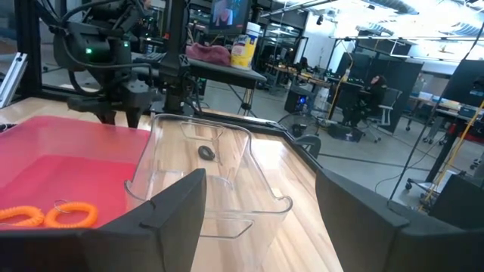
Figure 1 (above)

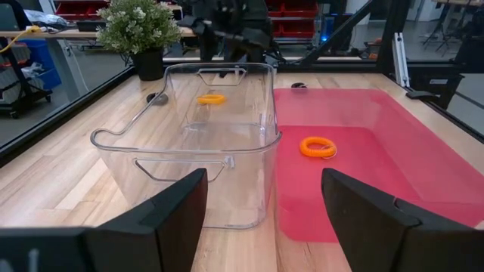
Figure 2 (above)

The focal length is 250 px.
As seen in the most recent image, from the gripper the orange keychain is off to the right.
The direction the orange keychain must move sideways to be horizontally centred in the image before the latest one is right.
